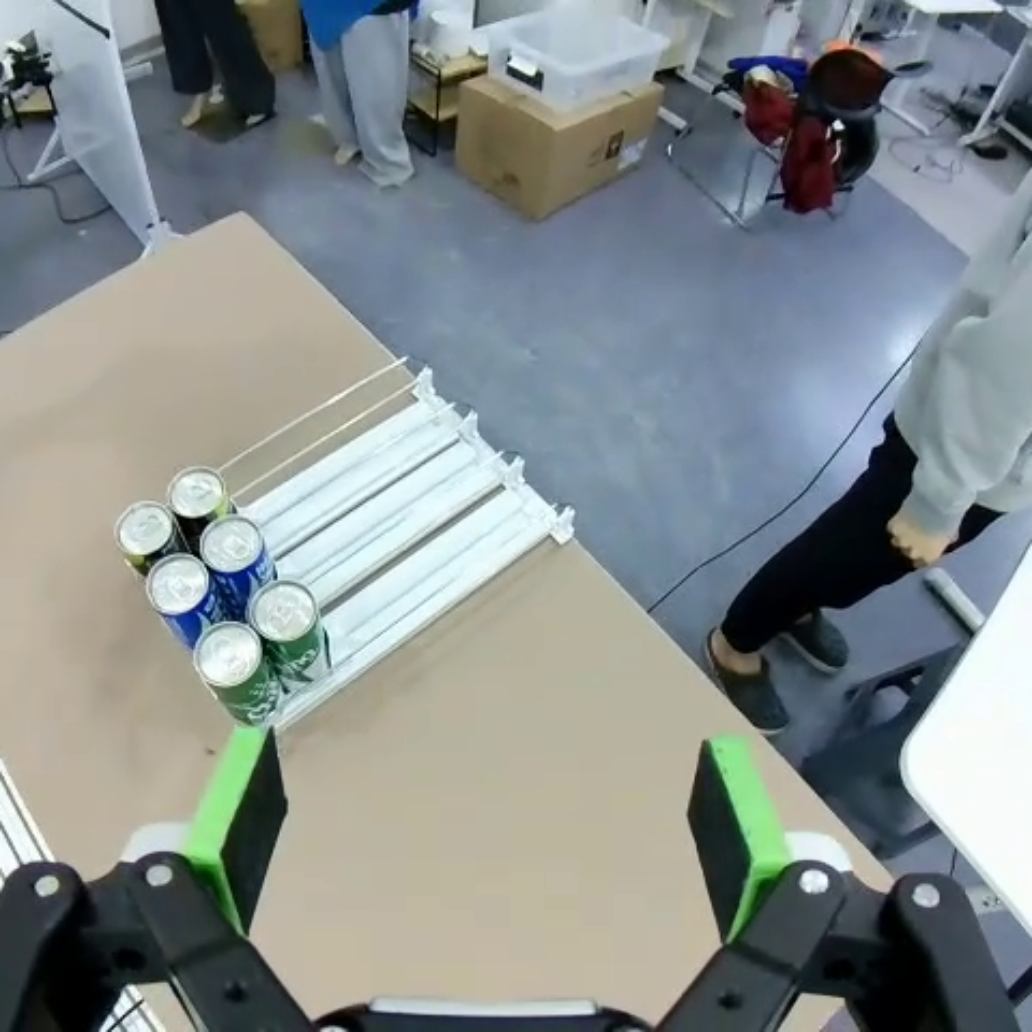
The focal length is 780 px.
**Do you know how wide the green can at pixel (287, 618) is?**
5 cm

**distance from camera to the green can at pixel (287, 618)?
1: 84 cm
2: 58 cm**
2

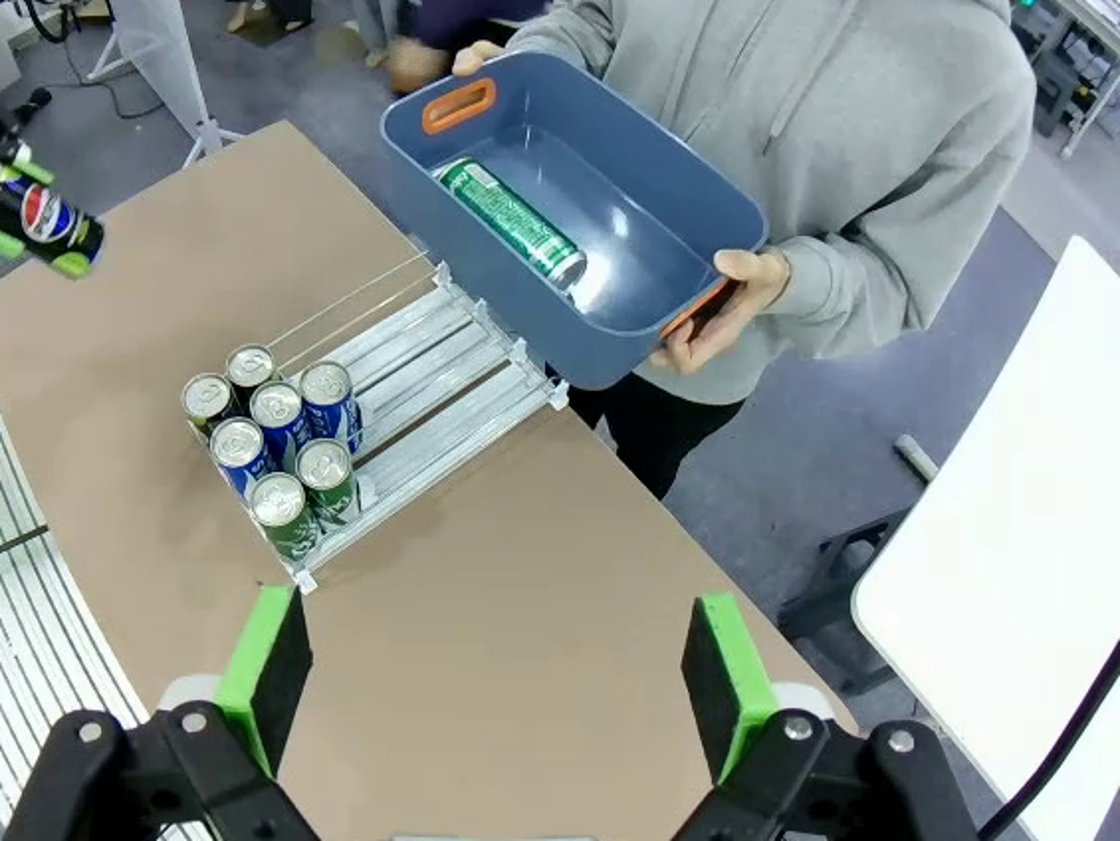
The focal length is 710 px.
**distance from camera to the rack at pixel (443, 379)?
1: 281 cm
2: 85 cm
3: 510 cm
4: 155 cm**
2

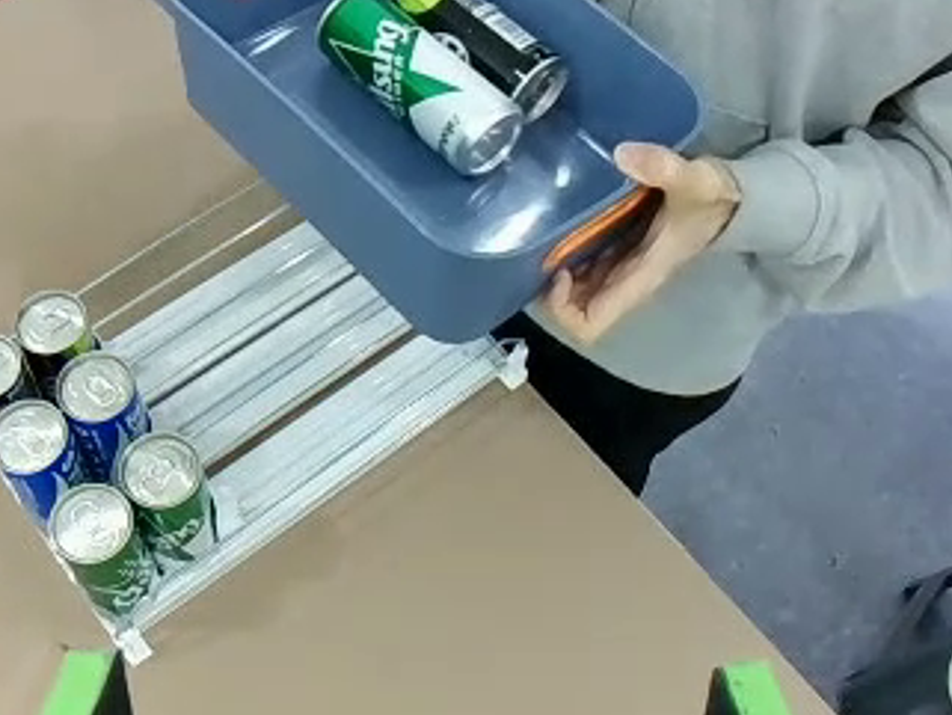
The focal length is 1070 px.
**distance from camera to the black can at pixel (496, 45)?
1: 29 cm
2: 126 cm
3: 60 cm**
3

